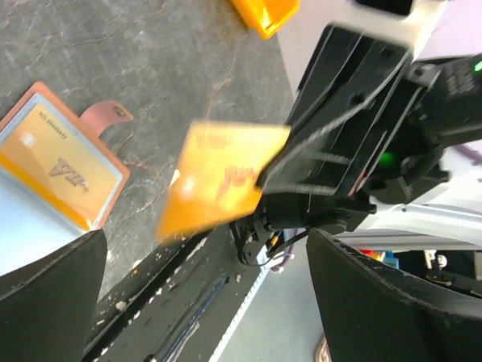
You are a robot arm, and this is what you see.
If I tell someone standing where the camera is to look left of the gold card at pixel (229, 149) to find the tan credit card at pixel (47, 157), is that correct advice? -> yes
Moving the gold card at pixel (229, 149) and the tan credit card at pixel (47, 157) only sideways so that one eclipses the other as seen from the camera, which does the eclipsing, the tan credit card at pixel (47, 157) or the gold card at pixel (229, 149)? -> the gold card
If the centre marker had to be moved to sit on the tan credit card at pixel (47, 157), should the marker go right or left? -> left
